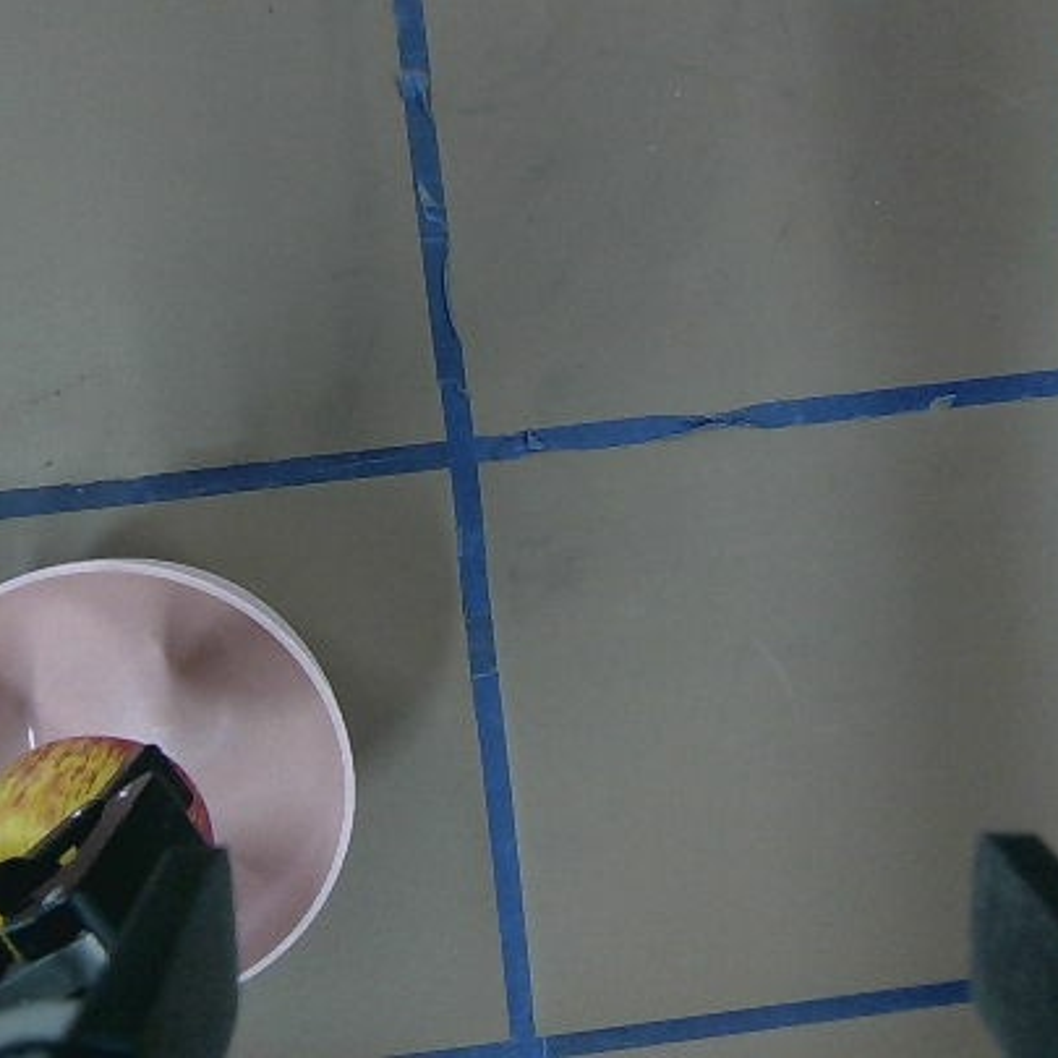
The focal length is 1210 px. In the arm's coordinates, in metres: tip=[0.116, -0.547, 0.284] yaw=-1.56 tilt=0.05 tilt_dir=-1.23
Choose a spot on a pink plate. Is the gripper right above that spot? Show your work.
Pink plate: pixel (165, 654)
Spot straight below the gripper: (506, 531)
Offset right in the image ~ -0.124 m
Offset up in the image ~ -0.042 m
Image right, in the arm's axes = (cos(yaw), sin(yaw)) = (cos(-1.56), sin(-1.56)) = (0.011, -1.000)
Image up, in the arm's axes = (-sin(yaw), cos(yaw)) = (1.000, 0.011)
Move = offset right * image right + offset up * image up = -0.124 * (0.011, -1.000) + (-0.042) * (1.000, 0.011) = (-0.043, 0.124) m
Goal = tip + move = (0.116, -0.547) + (-0.043, 0.124) = (0.073, -0.423) m
Distance to move = sqrt((-0.043)**2 + 0.124**2) = 0.131 m
Lined up (within 0.02 m)? 0.131 >= 0.02, so no
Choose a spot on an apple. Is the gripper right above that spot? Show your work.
Apple: pixel (66, 771)
Spot straight below the gripper: (506, 531)
Offset right in the image ~ -0.131 m
Offset up in the image ~ -0.051 m
Image right, in the arm's axes = (cos(yaw), sin(yaw)) = (cos(-1.56), sin(-1.56)) = (0.011, -1.000)
Image up, in the arm's axes = (-sin(yaw), cos(yaw)) = (1.000, 0.011)
Move = offset right * image right + offset up * image up = -0.131 * (0.011, -1.000) + (-0.051) * (1.000, 0.011) = (-0.052, 0.130) m
Goal = tip + move = (0.116, -0.547) + (-0.052, 0.130) = (0.064, -0.417) m
Distance to move = sqrt((-0.052)**2 + 0.130**2) = 0.140 m
Lined up (within 0.02 m)? 0.140 >= 0.02, so no
